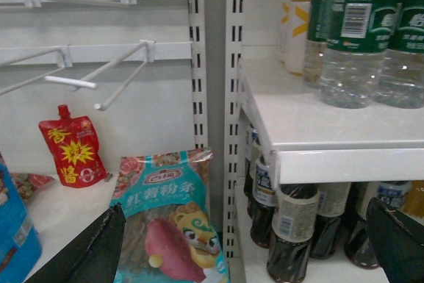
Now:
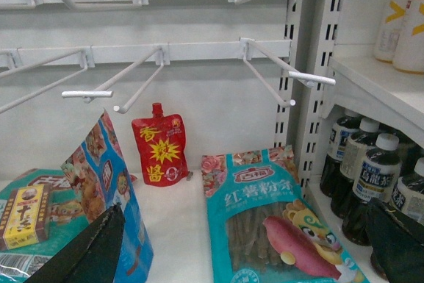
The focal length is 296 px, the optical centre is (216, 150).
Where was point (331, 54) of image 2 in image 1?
[239, 55]
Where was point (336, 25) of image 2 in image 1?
[240, 26]
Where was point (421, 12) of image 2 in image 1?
[297, 14]
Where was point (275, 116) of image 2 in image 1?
[193, 118]
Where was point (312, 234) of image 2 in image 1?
[192, 237]
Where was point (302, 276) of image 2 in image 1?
[162, 279]
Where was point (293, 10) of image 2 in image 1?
[196, 12]
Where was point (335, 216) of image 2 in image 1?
[249, 218]
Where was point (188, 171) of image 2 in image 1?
[107, 173]
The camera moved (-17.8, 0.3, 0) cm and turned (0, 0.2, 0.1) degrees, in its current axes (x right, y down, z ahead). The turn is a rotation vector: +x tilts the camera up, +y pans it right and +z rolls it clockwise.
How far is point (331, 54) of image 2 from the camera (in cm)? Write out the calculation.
Same point in image 1: (239, 55)
Lens distortion: small
Corrected for the turn = (239, 55) rotated by (0, -0.2, -0.1) degrees = (238, 55)
Disparity in x = 238 - 331 = -93 px
Pixels from centre = 238 - 216 = 22 px
Depth = (focal length · move right - pixels from centre · move ahead) / disparity = (296 · (-17.8) - 22 · 0) / (-93) = (-5268.8 - 0) / (-93) = -5268.8 / (-93) = 56.7 cm
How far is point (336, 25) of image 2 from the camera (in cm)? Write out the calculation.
Same point in image 1: (240, 26)
Lens distortion: small
Corrected for the turn = (240, 26) rotated by (0, -0.2, -0.1) degrees = (239, 26)
Disparity in x = 239 - 336 = -97 px
Pixels from centre = 239 - 216 = 23 px
Depth = (focal length · move right - pixels from centre · move ahead) / disparity = (296 · (-17.8) - 23 · 0) / (-97) = (-5268.8 - 0) / (-97) = -5268.8 / (-97) = 54.3 cm
